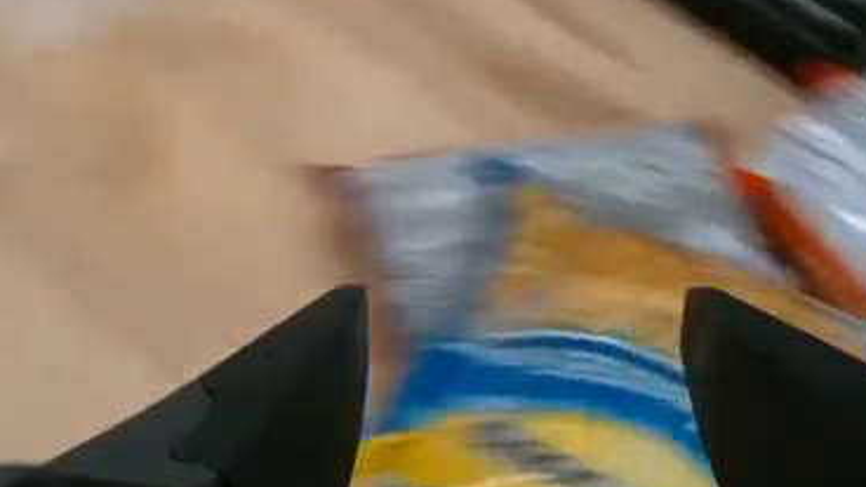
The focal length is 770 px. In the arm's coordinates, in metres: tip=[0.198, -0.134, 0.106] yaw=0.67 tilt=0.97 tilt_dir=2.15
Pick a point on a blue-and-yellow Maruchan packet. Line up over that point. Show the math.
Blue-and-yellow Maruchan packet: at (502, 412)
Going straight down, the gripper lands at: (458, 467)
Gap right in the image ≈ 0.010 m
Gap up in the image ≈ 0.013 m
Image right, in the arm's axes = (cos(yaw), sin(yaw)) = (cos(0.67), sin(0.67)) = (0.784, 0.621)
Image up, in the arm's axes = (-sin(yaw), cos(yaw)) = (-0.621, 0.784)
Move = gap right × image right + gap up × image up = 0.010 × (0.784, 0.621) + 0.013 × (-0.621, 0.784) = (0.000, 0.016) m
Target = tip + move = (0.198, -0.134) + (0.000, 0.016) = (0.198, -0.118) m
Distance to move = √(0.000² + 0.016²) = 0.016 m
Already lined up (within 0.02 m)? 0.016 < 0.02, so yes
